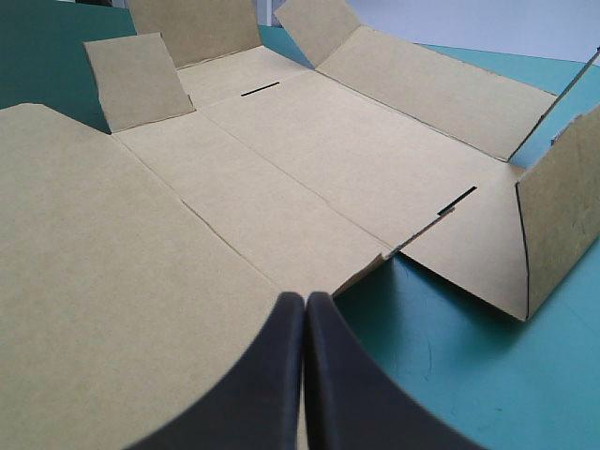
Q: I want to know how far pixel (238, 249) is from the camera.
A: approx. 357 mm
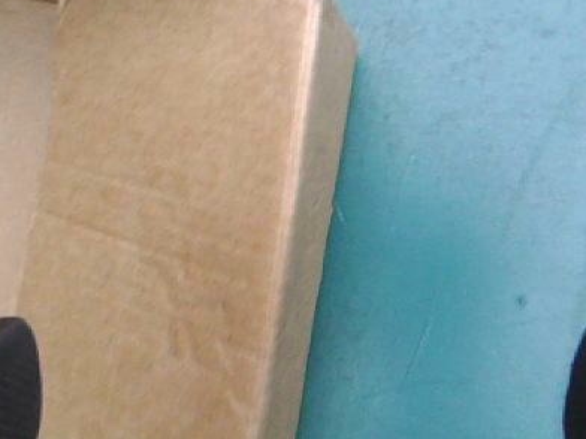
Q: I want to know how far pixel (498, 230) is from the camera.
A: approx. 280 mm
